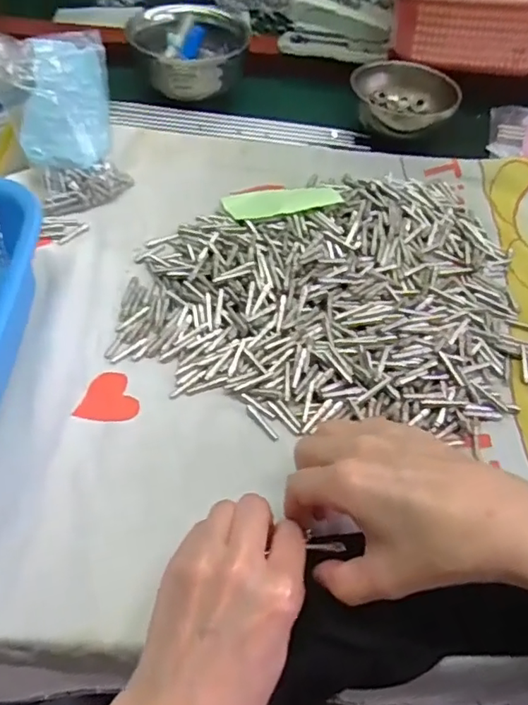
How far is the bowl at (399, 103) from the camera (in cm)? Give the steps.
Edges: (353, 91), (462, 92)
True size ≈ 11.2 cm
Apparent size = √((462 - 353)² + (92 - 91)²) = 109 px
Focal length ≈ 550 px
Distance from the camera = focal length · true size / apparent size = 550 · 11.2 / 109 = 56.5 cm
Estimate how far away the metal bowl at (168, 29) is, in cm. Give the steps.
Edges: (125, 35), (250, 35)
True size ≈ 13.6 cm
Apparent size = 250 - 125 = 125 px
Distance from the camera = focal length · true size / apparent size = 550 · 13.6 / 125 = 59.8 cm
